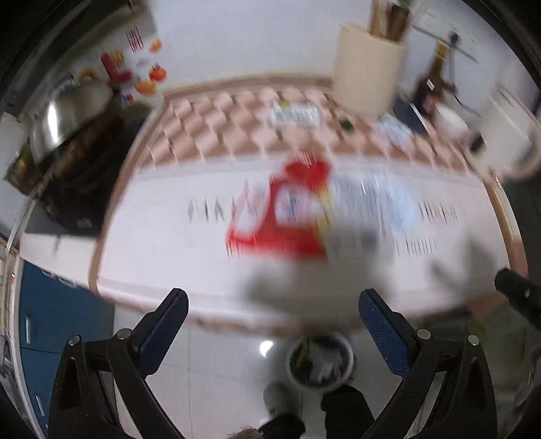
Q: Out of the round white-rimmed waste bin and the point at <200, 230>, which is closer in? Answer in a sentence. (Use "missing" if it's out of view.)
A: Between the round white-rimmed waste bin and the point at <200, 230>, the one more in the foreground is the point at <200, 230>.
